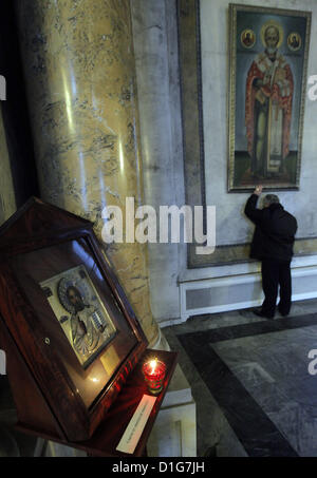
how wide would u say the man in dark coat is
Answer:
0.56 meters
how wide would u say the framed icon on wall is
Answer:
0.97 meters
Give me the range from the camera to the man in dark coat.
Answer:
4.12 meters
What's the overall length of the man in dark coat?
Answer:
1.76 meters
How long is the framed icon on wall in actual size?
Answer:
2.33 meters
